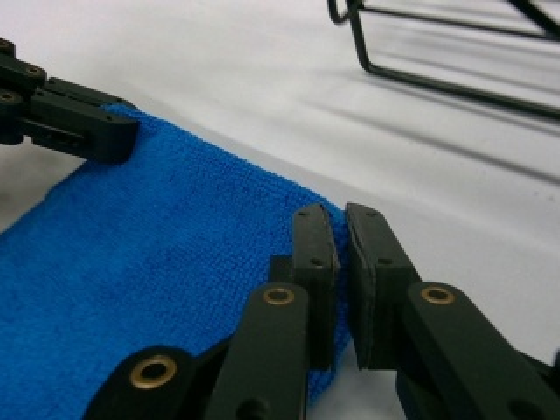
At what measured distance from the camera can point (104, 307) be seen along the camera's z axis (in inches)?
4.97

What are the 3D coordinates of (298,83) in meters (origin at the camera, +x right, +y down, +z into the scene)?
(0.009, -0.062, 0.187)

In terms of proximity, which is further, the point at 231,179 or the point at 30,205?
the point at 30,205

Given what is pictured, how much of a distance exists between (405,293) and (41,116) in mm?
161

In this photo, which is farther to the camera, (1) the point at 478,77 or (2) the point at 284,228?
(1) the point at 478,77

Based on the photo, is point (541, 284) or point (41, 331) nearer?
point (541, 284)

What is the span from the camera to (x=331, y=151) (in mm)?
159

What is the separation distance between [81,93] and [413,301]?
0.168 m

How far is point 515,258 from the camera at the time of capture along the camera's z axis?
11.5cm

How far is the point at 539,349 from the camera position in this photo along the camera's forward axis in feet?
0.333

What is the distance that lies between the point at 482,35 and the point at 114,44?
0.230 m

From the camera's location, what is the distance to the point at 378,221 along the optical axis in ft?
0.307

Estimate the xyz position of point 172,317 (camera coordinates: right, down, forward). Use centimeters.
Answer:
(-3.0, 3.0, 10.8)

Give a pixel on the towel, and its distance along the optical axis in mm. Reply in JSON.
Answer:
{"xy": [147, 282], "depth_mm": 124}

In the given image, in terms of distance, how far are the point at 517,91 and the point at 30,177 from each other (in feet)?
0.811

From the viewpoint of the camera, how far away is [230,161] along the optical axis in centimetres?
14.1

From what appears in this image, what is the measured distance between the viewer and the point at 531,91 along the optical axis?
0.142 meters

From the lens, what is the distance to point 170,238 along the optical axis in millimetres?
134
